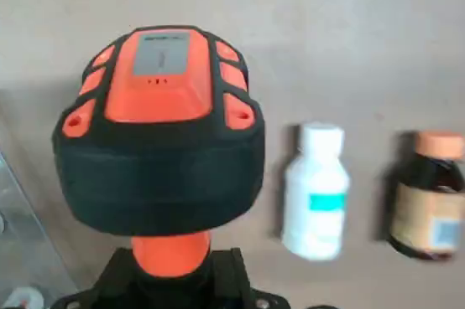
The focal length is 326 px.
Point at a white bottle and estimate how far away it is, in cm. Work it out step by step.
Position in the image: (313, 193)
Endpoints: (284, 190), (347, 193)
Apparent span = √((347 - 284)² + (193 - 190)²) = 63 px
True span ≈ 4.6 cm
Depth = focal length · true span / apparent span = 326 · 4.6 / 63 = 23.8 cm
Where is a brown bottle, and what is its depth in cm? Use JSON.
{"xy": [428, 196], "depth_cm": 24.2}
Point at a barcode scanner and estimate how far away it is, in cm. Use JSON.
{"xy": [159, 125], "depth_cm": 8.0}
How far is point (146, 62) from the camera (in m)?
0.103
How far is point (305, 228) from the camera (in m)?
0.245
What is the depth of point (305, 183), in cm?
23.8
